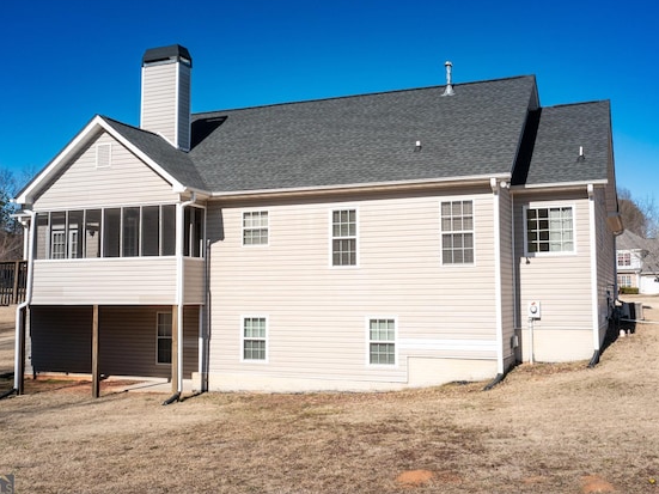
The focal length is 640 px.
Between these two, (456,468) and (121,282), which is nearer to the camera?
(456,468)

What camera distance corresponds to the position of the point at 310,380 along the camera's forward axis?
17.3 meters

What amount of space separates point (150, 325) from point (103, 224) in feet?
12.7

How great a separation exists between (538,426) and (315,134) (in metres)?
11.9

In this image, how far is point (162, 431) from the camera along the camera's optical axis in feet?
43.4

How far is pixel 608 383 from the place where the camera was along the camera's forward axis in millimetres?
13894

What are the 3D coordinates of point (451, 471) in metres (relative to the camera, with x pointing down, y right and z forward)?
(3.13, 1.70, 8.94)

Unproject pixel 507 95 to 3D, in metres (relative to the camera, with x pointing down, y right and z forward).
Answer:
(-4.61, 5.40, 19.45)

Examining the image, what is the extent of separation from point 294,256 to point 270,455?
25.5ft

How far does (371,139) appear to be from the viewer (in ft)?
62.1

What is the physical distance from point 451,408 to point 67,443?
7.71 m

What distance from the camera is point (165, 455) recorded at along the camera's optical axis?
11061 mm

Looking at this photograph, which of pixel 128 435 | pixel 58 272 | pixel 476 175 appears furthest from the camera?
pixel 58 272

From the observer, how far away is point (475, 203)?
53.0 feet

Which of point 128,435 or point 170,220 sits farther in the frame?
point 170,220

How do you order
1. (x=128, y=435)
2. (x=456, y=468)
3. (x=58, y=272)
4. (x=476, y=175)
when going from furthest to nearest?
(x=58, y=272), (x=476, y=175), (x=128, y=435), (x=456, y=468)

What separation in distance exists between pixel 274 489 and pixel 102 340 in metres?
13.9

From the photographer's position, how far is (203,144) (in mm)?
21321

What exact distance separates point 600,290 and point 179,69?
14753 mm

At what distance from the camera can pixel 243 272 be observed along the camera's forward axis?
1816 centimetres

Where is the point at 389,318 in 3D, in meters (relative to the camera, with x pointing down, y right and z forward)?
(1.87, 1.55, 16.67)

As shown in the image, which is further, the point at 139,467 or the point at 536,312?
the point at 536,312

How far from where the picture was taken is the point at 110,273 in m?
18.1
